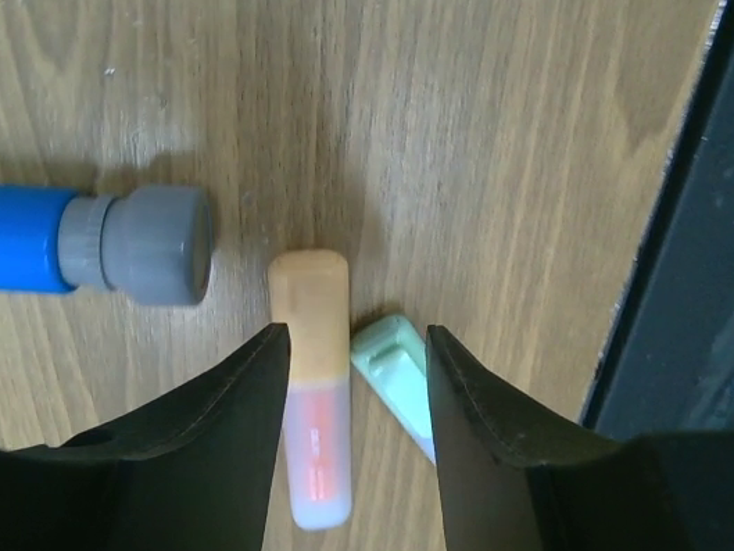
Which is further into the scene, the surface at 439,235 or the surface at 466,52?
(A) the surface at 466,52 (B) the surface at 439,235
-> (B) the surface at 439,235
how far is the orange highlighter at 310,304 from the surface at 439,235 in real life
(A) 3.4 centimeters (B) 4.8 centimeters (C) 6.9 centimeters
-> (B) 4.8 centimeters
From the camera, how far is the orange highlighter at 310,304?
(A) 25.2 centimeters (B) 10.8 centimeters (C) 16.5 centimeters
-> (C) 16.5 centimeters
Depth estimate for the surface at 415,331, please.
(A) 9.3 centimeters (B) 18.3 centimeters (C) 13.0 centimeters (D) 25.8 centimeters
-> (B) 18.3 centimeters
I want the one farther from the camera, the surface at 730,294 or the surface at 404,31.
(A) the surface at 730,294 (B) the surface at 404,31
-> (A) the surface at 730,294
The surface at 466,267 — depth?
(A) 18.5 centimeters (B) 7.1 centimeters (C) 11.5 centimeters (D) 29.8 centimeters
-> (A) 18.5 centimeters
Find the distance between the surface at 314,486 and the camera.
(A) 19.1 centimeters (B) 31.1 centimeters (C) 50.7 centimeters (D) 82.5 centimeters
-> (A) 19.1 centimeters
